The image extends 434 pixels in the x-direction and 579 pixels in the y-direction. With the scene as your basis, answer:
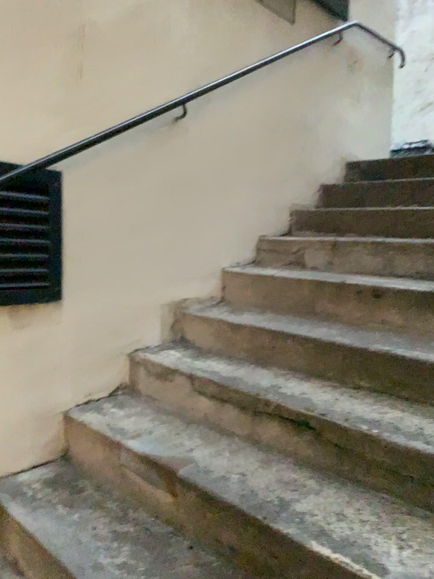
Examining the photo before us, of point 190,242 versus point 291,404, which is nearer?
point 291,404

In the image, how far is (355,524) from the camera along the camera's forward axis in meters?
1.10

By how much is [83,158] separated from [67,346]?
707 millimetres

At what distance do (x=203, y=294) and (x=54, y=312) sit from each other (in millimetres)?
808

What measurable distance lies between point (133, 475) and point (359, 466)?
0.68m

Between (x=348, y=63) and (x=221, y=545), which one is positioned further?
(x=348, y=63)

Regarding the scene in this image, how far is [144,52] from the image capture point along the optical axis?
6.55 ft

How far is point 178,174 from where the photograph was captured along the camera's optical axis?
7.23ft

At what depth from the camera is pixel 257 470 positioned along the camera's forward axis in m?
1.36

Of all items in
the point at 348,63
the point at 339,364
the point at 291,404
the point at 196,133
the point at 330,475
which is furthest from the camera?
the point at 348,63

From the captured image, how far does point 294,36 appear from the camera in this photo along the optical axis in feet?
8.99

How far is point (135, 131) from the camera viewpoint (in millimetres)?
1998

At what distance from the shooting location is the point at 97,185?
1.87 m

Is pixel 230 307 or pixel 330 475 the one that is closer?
pixel 330 475

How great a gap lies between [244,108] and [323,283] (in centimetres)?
106

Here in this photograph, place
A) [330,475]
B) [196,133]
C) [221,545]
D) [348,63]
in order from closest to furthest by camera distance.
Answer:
[221,545]
[330,475]
[196,133]
[348,63]

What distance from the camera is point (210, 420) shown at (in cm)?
166

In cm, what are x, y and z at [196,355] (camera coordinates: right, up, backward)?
(-8, -30, -202)

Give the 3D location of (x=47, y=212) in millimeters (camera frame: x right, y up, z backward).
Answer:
(-593, 248, -1702)

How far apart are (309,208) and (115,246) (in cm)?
145

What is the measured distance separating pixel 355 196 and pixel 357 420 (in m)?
1.82

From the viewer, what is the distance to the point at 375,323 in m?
1.81

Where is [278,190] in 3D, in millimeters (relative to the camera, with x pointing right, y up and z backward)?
(358, 538, -2801)
